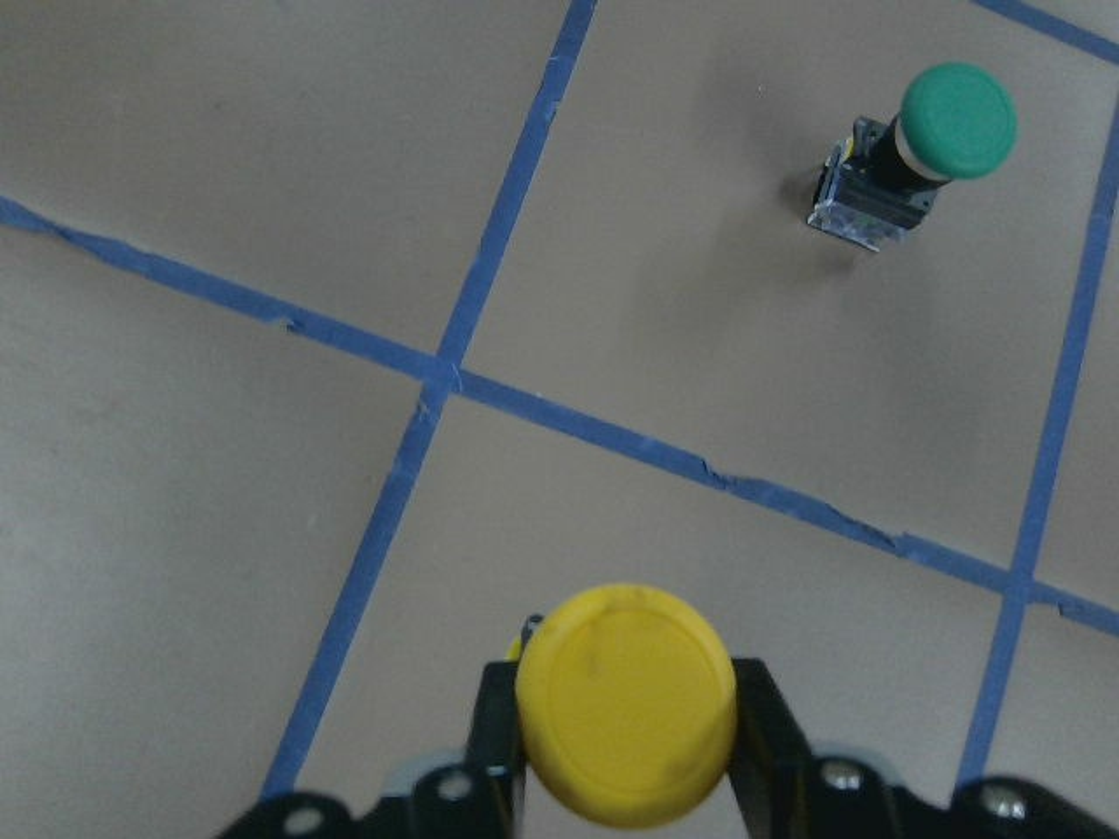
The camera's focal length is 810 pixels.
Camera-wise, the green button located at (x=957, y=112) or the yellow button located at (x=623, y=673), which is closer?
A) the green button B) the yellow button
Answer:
B)
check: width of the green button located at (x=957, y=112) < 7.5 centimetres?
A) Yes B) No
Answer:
A)
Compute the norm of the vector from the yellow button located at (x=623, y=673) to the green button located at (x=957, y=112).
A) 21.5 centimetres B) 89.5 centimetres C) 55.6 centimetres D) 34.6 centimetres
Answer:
A)
